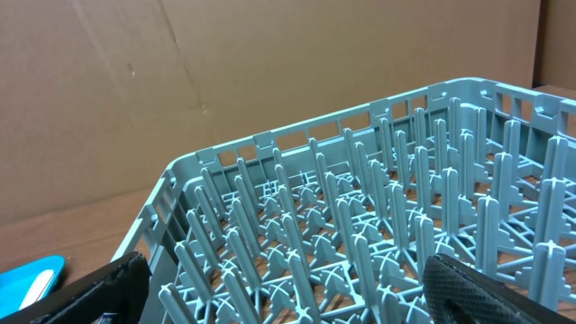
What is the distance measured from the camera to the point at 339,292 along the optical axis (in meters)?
0.285

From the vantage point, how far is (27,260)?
50.6 cm

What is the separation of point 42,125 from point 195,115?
0.310 meters

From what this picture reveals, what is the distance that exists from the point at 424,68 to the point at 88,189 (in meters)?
0.755

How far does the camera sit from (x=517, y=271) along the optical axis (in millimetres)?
255

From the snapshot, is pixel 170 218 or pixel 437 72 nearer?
pixel 170 218

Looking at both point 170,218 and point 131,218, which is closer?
point 170,218

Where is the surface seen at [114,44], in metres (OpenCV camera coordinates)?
(-0.312, -0.211, 0.522)

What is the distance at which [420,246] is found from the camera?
0.240 meters

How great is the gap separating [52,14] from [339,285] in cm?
62.5

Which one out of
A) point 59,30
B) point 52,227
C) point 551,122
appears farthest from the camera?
point 52,227

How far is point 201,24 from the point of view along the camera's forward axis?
515mm

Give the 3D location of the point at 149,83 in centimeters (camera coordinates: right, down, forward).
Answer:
(-26.4, -15.0, 55.5)

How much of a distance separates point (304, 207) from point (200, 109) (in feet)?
0.995

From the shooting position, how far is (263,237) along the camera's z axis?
39.6cm

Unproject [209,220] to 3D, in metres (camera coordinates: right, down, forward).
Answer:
(-0.105, 0.079, 0.397)

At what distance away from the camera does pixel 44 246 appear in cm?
53.5

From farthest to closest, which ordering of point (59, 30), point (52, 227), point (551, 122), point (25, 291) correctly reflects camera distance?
point (52, 227) > point (59, 30) > point (25, 291) > point (551, 122)

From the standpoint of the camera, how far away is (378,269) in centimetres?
28.7

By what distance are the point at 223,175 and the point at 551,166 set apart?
0.422 m

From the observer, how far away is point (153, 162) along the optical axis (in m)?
0.629

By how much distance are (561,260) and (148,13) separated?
61.3 centimetres
